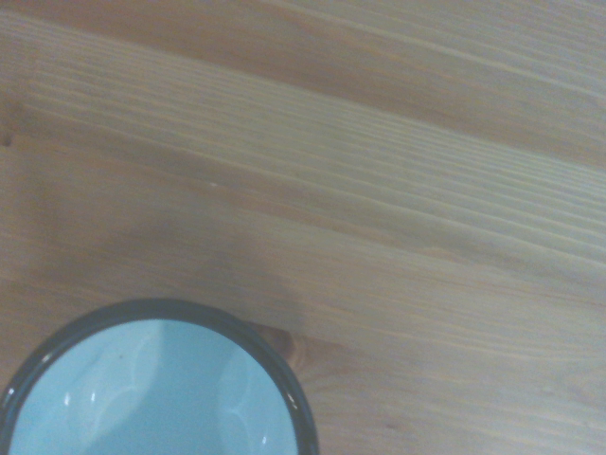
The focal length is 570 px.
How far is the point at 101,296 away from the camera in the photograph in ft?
0.77

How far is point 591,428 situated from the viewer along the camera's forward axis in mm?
250

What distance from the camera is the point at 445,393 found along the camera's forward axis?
24.5cm

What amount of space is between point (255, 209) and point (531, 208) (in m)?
0.12

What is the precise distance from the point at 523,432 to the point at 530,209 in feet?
0.32

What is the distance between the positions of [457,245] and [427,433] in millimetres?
81

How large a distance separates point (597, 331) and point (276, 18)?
0.655 ft

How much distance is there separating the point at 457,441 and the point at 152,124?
7.35 inches

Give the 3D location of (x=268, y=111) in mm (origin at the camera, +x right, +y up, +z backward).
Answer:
(-14, 54, -253)

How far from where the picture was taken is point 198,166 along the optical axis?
0.809 ft

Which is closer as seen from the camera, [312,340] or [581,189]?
[312,340]

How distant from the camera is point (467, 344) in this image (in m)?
0.25

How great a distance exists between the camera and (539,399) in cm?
24.9

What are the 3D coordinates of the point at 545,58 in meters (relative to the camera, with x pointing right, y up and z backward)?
(0.114, 0.082, -0.269)

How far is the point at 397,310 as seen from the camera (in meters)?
0.25

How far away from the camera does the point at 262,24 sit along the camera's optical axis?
25.8 cm

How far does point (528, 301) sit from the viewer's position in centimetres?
25.4

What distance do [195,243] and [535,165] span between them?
156mm

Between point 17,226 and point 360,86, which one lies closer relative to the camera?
point 17,226

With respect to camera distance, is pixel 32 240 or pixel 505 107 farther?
pixel 505 107

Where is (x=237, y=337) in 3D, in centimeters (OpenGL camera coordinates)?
(-1.8, -3.0, -16.6)
